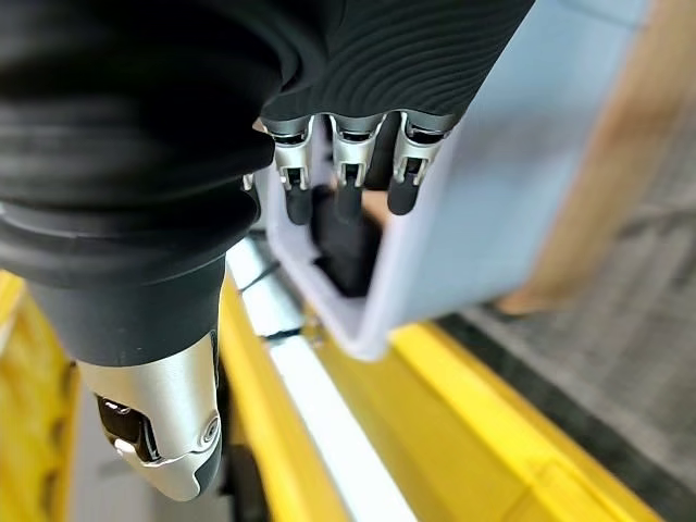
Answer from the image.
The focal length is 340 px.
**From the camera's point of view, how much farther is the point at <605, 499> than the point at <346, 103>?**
Relative to the point at <346, 103>, the point at <605, 499> is further back by 32.2 centimetres.

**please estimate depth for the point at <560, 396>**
In this image, the depth of the point at <560, 396> is roughly 62.6 centimetres.

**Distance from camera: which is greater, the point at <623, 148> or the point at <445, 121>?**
Between the point at <623, 148> and the point at <445, 121>, the object deeper in the scene is the point at <623, 148>.

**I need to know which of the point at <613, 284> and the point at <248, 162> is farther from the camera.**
When the point at <613, 284> and the point at <248, 162> are compared by camera distance, the farther is the point at <613, 284>.

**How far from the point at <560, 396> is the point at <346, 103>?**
The distance from the point at <346, 103> to the point at <560, 396> is 72.3 centimetres.

